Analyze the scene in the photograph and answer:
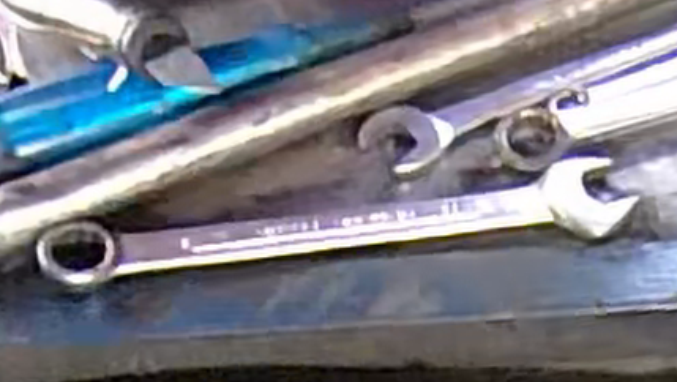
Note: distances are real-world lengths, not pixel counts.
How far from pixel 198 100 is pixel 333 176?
47mm

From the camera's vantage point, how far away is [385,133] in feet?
1.247

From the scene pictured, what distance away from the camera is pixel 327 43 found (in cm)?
38.9

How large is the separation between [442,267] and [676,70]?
0.378 ft

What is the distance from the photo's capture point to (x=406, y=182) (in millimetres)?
375

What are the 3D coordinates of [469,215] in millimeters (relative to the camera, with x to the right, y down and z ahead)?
(39, 7, 357)

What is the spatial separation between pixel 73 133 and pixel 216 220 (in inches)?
1.93

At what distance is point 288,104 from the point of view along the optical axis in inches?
14.44

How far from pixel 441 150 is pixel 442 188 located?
1.2cm

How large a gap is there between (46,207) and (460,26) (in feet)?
0.458

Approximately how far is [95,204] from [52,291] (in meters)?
0.027

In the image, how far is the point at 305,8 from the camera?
423 mm

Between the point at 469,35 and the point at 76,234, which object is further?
the point at 469,35

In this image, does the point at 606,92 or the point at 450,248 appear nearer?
the point at 450,248

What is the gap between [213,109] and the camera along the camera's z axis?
0.365m

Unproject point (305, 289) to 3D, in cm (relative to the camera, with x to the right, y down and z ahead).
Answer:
(-0.9, 2.8, 34.2)

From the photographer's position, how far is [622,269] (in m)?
0.340

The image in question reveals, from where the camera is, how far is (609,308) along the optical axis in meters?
0.337

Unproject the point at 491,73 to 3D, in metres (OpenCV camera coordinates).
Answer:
(0.050, -0.038, 0.394)

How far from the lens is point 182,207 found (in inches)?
14.28

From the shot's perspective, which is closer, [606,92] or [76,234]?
[76,234]
